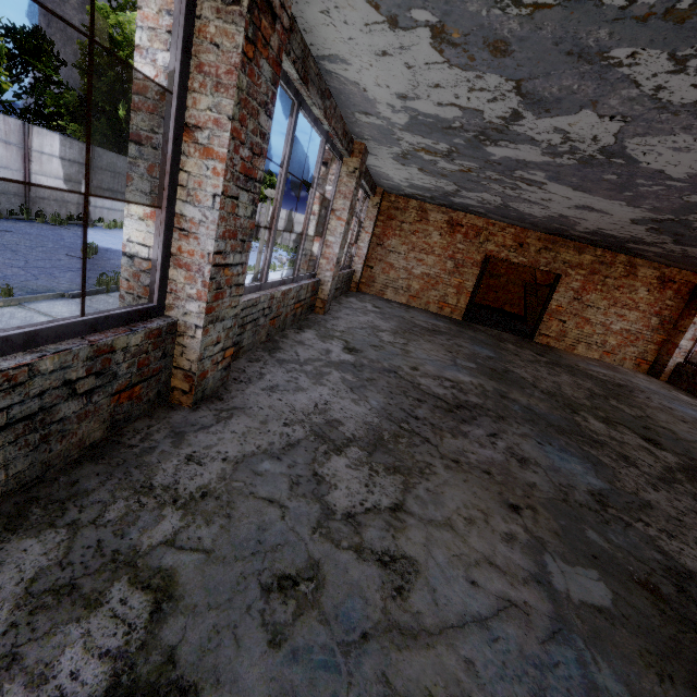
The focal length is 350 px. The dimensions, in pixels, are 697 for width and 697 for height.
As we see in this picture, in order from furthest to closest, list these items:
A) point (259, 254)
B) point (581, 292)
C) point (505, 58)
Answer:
1. point (581, 292)
2. point (259, 254)
3. point (505, 58)

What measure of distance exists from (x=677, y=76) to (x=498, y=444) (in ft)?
10.6

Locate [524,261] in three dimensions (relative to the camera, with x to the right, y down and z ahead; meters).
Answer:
(5.48, -2.70, 10.86)

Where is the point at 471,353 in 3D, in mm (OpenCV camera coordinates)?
(2575, 103, 7324)

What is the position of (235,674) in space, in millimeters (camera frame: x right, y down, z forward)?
(-418, 1210, 1293)

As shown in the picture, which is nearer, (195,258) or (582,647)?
(582,647)

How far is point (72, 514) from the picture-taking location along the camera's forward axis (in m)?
1.71

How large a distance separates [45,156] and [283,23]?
61.1 ft

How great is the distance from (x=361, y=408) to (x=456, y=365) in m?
3.13

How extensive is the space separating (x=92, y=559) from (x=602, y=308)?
13146 mm

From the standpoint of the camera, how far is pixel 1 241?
10594 millimetres

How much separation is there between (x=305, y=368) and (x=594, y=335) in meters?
10.8

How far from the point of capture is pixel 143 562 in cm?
159

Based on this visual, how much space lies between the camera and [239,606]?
1.52 m

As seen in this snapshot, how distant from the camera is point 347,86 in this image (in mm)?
4035

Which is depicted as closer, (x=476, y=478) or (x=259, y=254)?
(x=476, y=478)

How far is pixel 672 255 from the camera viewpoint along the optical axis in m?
8.56

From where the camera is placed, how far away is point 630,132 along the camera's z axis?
3.33 meters

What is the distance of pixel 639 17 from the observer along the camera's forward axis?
202cm

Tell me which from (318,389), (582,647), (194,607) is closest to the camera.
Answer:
(194,607)

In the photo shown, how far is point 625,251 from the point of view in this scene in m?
9.73

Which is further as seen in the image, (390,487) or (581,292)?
(581,292)

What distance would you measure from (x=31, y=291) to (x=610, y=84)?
396 inches
